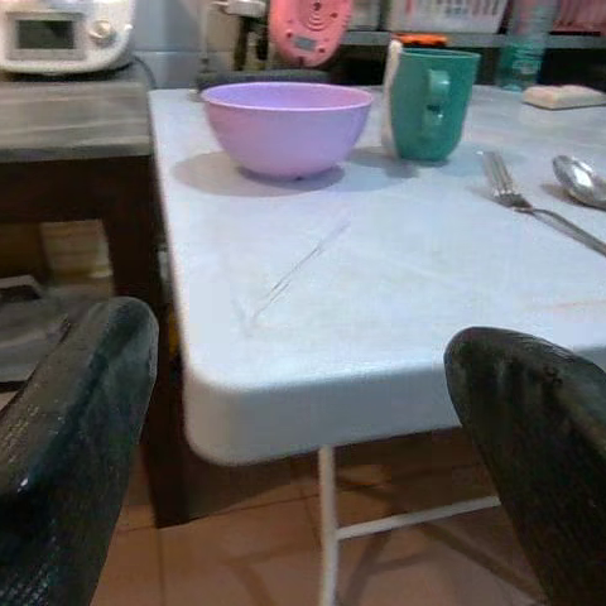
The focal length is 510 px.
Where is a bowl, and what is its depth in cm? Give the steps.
Position in the image: (285, 125)
Edge pixels: (213, 130), (362, 130)
Apparent size = 362 - 213 = 149 px
Real size ≈ 12.1 cm
Depth = focal length × real size / apparent size = 510 × 12.1 / 149 = 41.4 cm
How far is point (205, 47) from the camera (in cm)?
117.3
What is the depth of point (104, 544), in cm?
7.5
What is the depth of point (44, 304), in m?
1.072
